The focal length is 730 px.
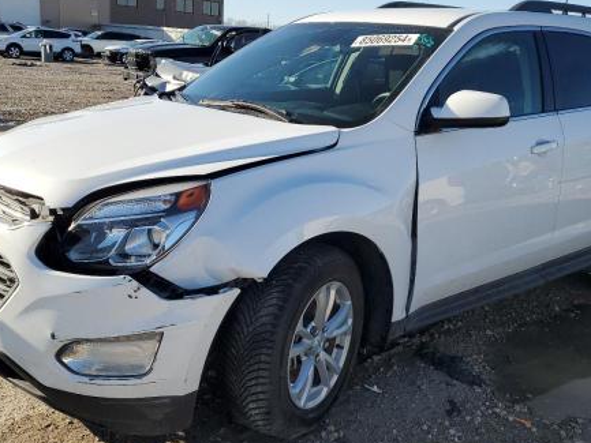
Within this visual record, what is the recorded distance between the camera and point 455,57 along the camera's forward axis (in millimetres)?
3713

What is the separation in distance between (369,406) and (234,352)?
1.04 meters

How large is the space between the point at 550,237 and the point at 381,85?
1.54 metres

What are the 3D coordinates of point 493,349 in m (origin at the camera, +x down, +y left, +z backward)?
(0.78, -1.21, -4.40)

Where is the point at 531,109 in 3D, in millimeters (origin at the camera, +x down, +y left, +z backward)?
(-637, -1345, -4143)

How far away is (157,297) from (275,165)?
2.42ft

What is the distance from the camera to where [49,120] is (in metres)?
3.74

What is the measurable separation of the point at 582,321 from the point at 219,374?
306 centimetres

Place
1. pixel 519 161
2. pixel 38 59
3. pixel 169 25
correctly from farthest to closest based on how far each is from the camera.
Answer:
pixel 169 25 > pixel 38 59 > pixel 519 161

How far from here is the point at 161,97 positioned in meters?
4.27

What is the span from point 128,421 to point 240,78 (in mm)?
2147

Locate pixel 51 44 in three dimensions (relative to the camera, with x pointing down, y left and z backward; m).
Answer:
(-8.39, 11.56, -34.96)

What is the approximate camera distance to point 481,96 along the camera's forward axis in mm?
3403

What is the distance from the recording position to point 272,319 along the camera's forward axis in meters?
2.87

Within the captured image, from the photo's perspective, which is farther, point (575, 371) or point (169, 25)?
point (169, 25)

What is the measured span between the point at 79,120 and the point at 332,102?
1248 mm

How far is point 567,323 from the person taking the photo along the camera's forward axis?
4.92m

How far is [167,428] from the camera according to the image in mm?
2796

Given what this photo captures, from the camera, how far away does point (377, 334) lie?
3.56 metres

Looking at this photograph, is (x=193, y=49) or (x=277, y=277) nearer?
(x=277, y=277)

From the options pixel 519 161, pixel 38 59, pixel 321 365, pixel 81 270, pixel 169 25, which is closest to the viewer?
pixel 81 270

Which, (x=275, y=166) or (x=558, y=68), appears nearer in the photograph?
(x=275, y=166)

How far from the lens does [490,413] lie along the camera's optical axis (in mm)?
3642
